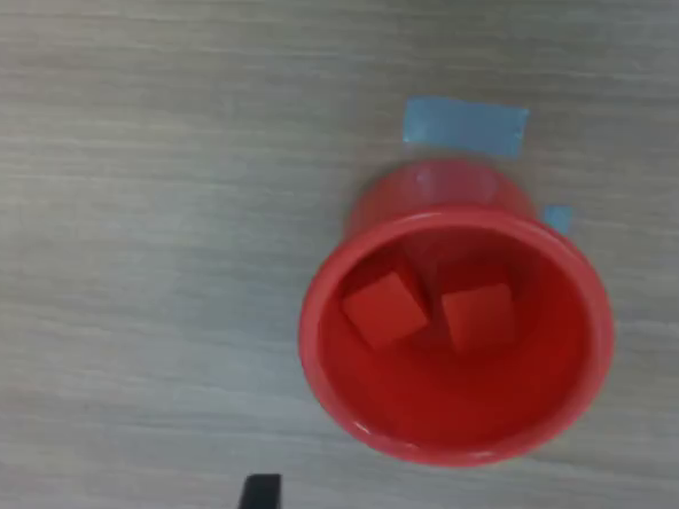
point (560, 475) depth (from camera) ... 33.0 centimetres
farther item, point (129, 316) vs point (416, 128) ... Point (129, 316)
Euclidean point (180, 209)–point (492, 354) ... 13.6 centimetres
